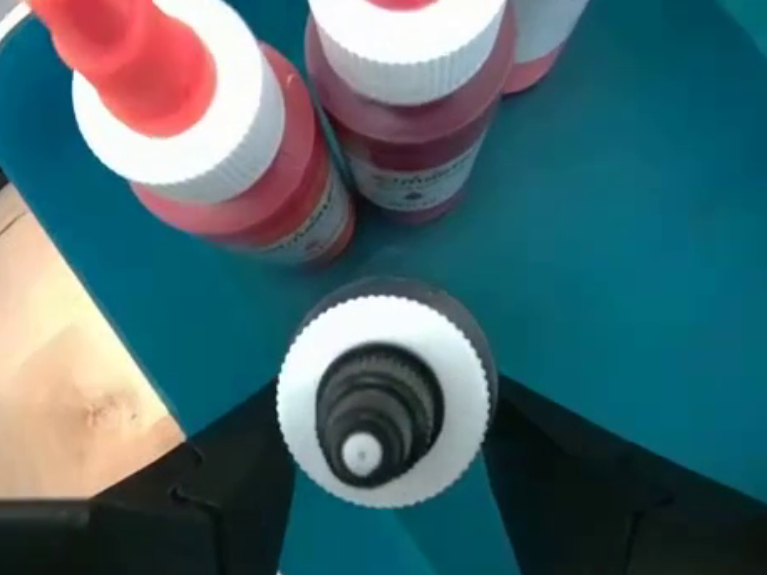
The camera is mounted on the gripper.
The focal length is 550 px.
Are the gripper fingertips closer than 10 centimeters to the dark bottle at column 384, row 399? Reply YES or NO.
YES

